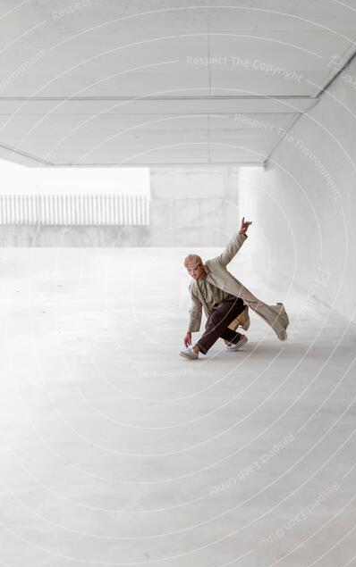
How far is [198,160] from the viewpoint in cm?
1832

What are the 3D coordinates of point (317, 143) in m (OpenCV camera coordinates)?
(2.14, -2.15, 10.52)

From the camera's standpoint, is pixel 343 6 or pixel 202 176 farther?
pixel 202 176

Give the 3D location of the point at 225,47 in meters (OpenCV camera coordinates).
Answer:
(0.51, -2.52, 7.40)

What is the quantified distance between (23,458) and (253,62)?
573 cm

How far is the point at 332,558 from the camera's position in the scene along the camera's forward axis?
271 centimetres

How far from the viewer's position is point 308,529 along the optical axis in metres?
2.97

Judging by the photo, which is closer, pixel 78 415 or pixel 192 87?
pixel 78 415

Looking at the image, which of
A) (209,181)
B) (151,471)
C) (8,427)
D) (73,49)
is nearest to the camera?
(151,471)

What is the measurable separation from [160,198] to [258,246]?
1035cm

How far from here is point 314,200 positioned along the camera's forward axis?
11.1 m

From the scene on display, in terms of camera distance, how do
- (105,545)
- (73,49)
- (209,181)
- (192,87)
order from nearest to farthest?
(105,545)
(73,49)
(192,87)
(209,181)

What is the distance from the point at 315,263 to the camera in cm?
1134

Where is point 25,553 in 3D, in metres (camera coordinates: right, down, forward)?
(-0.63, 1.12, 2.82)

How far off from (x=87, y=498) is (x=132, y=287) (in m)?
9.84

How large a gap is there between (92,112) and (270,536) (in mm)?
9427

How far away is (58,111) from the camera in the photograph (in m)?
11.1

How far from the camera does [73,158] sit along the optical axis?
57.0 ft

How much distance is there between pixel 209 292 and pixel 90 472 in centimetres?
338

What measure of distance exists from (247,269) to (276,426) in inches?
577

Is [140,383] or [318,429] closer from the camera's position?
[318,429]

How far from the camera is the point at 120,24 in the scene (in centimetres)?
661

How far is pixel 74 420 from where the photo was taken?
4.76m
